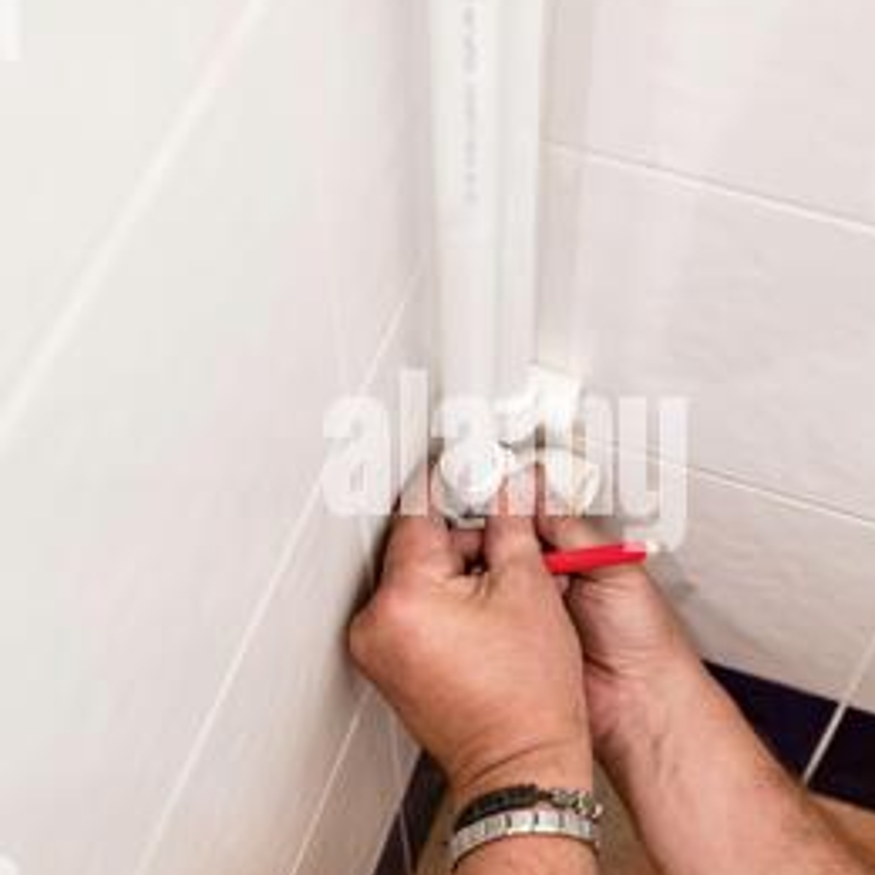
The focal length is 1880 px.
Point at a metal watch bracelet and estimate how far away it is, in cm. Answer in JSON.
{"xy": [523, 829], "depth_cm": 80.8}
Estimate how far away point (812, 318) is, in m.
0.829
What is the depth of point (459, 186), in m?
0.677
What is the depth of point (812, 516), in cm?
94.7
